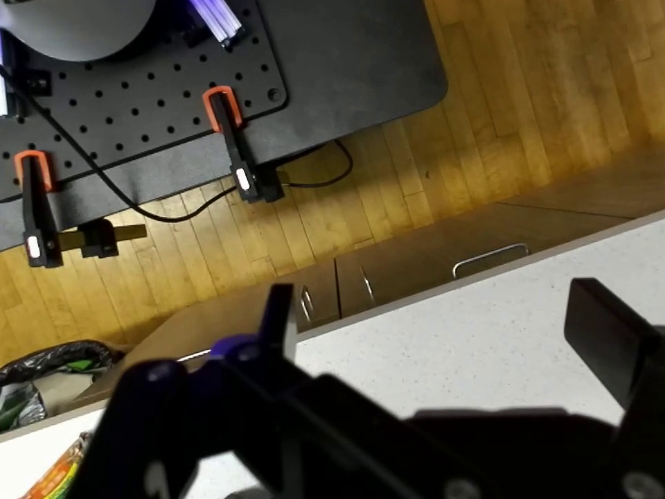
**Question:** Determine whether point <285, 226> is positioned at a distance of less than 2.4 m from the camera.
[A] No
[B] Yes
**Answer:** [B] Yes

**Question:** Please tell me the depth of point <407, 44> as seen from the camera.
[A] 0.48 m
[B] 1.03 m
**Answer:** [A] 0.48 m

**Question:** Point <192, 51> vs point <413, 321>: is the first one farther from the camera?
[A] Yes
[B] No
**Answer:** [B] No

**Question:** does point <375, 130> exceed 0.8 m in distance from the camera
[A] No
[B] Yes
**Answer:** [B] Yes

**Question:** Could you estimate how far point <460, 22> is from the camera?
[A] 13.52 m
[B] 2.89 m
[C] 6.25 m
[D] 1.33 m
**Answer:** [D] 1.33 m

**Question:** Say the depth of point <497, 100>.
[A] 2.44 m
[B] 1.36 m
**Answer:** [B] 1.36 m

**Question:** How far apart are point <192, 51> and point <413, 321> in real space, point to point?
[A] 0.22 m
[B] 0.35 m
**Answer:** [B] 0.35 m

